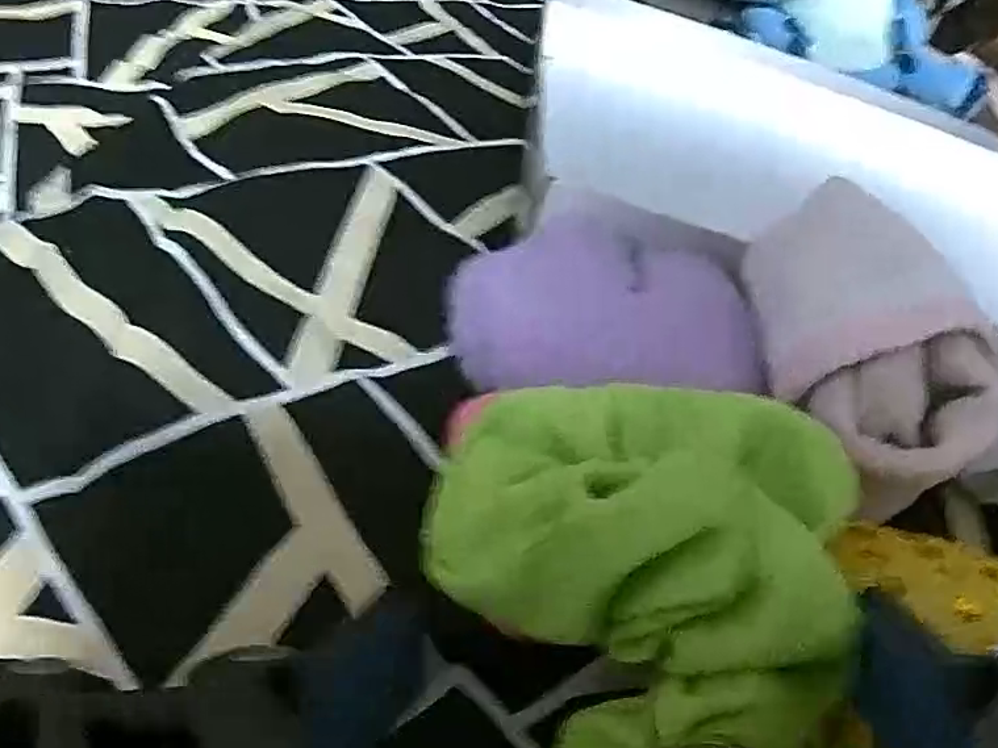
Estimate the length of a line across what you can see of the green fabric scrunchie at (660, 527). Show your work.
Real span ≈ 4.8 cm
Edges: (507, 627), (856, 630)
Apparent span = sqrt((856 - 507)^2 + (630 - 627)^2) = 349 px
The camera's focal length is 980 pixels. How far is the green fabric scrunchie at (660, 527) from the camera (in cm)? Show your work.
Distance from the camera = focal length * real span / apparent span = 980 * 4.8 / 349 = 13.5 cm
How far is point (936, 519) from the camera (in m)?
0.25
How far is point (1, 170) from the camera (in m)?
0.22
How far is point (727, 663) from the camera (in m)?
0.13
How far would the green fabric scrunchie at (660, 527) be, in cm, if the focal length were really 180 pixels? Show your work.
Distance from the camera = focal length * real span / apparent span = 180 * 4.8 / 349 = 2.5 cm
